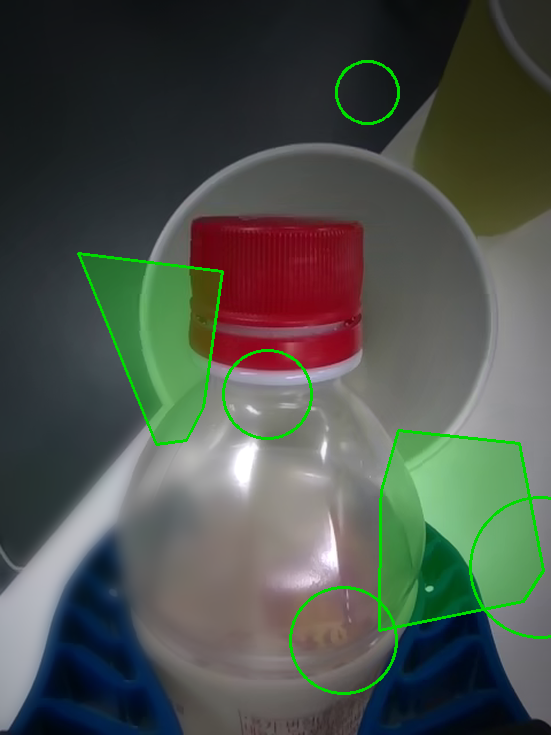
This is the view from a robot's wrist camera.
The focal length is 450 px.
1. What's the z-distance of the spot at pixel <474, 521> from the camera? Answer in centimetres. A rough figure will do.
about 47 cm
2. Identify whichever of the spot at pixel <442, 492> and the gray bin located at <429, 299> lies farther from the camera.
the spot at pixel <442, 492>
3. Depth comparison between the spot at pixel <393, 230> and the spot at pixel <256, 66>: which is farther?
the spot at pixel <256, 66>
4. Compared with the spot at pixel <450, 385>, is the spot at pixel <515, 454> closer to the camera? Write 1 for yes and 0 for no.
0
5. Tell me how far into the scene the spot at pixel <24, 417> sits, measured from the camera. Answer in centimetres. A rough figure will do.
about 122 cm
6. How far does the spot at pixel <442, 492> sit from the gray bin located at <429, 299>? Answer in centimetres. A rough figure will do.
about 25 cm
